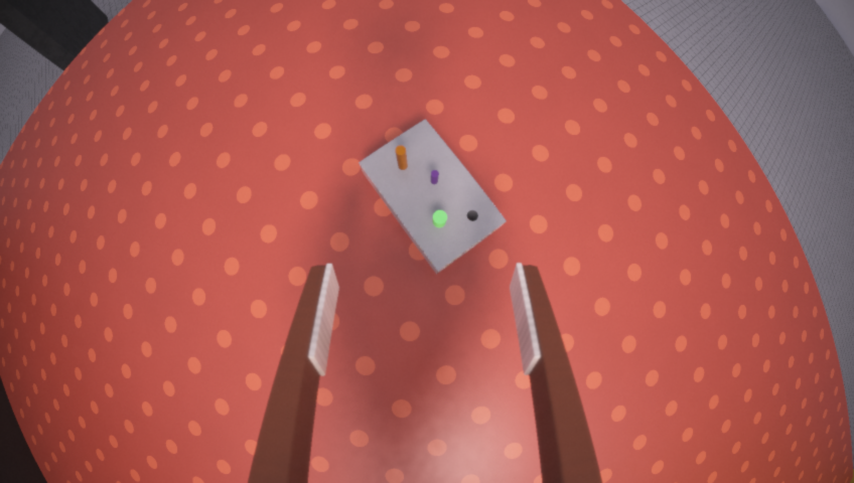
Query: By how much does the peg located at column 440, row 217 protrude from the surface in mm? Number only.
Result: 10
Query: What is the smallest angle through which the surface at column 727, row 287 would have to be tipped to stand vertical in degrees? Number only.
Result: 90
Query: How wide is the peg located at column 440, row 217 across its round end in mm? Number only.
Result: 7
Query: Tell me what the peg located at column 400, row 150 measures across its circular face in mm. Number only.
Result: 5
